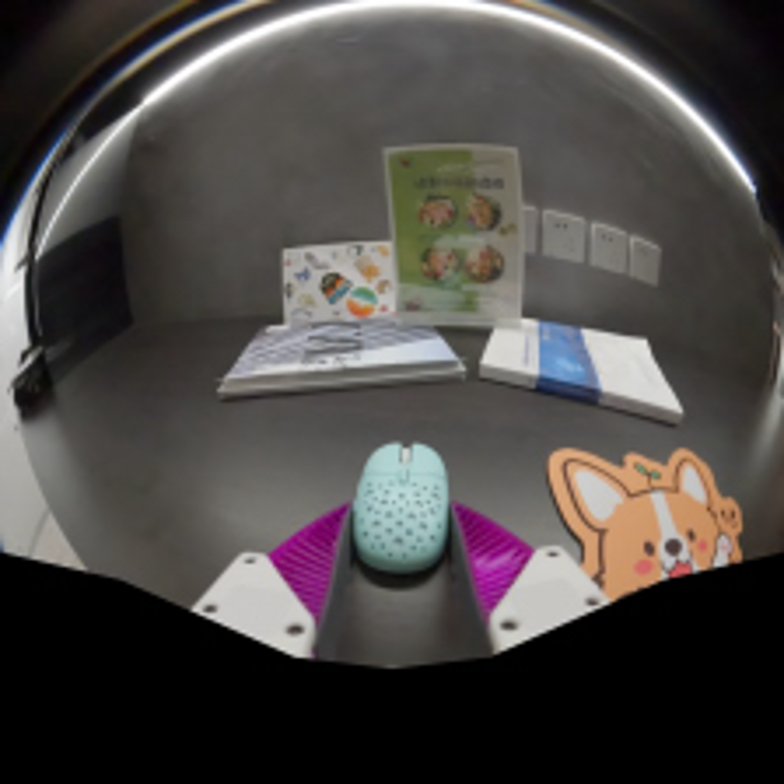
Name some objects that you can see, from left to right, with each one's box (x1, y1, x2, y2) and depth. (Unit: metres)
striped book: [217, 318, 466, 399]; 0.410 m
white patterned card: [284, 242, 396, 326]; 0.527 m
green menu sign: [385, 144, 525, 326]; 0.408 m
white blue paper stack: [480, 318, 682, 424]; 0.367 m
white wall socket: [522, 206, 539, 256]; 0.444 m
white wall socket: [542, 210, 584, 262]; 0.442 m
white wall socket: [592, 224, 630, 273]; 0.429 m

